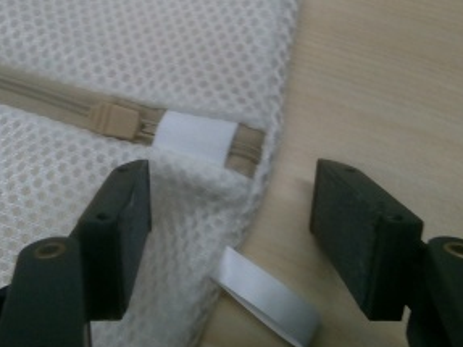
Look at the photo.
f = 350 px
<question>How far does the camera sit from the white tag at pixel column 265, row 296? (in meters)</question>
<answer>Roughly 0.090 meters from the viewpoint.</answer>
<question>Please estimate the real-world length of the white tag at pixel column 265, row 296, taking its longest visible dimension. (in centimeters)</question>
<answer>It measures roughly 3.1 centimeters.</answer>
